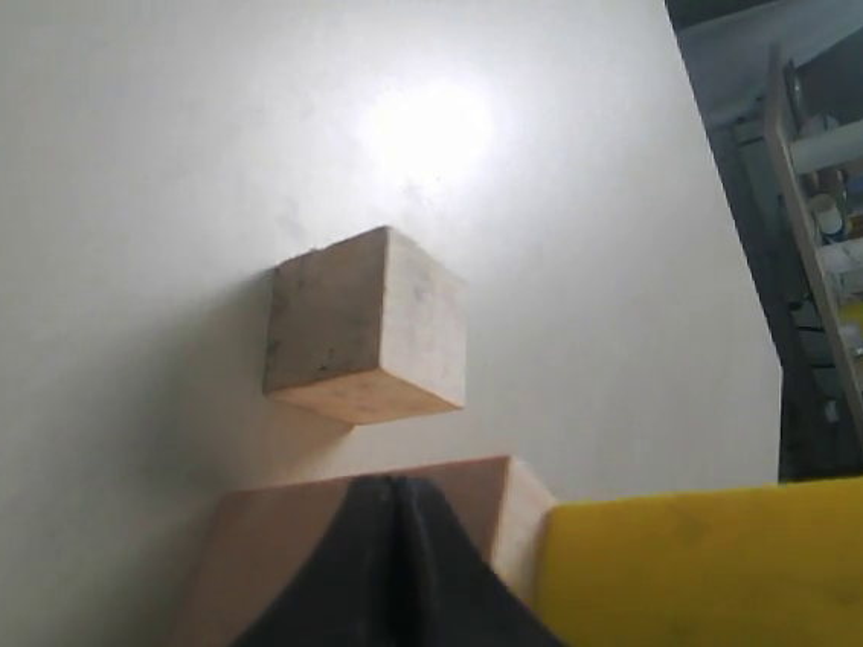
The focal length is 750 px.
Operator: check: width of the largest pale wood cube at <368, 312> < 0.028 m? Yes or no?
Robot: no
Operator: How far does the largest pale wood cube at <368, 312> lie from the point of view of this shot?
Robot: 0.186 m
